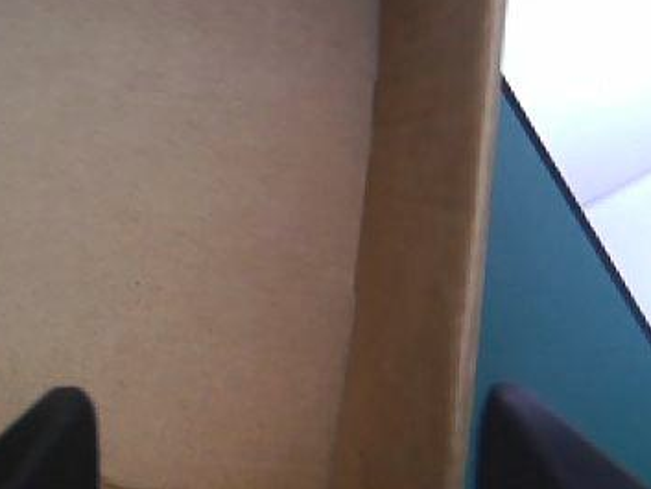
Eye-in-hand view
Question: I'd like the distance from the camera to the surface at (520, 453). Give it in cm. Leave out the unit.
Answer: 10.4

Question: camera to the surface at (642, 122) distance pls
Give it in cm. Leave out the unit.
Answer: 33.5

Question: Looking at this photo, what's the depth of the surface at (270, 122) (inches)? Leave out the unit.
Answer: 10.1

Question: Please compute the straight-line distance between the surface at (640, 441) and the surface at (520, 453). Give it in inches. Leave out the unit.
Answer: 7.0

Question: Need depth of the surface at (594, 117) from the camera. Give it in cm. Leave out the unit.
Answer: 33.5

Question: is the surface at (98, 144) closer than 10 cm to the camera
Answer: Nope

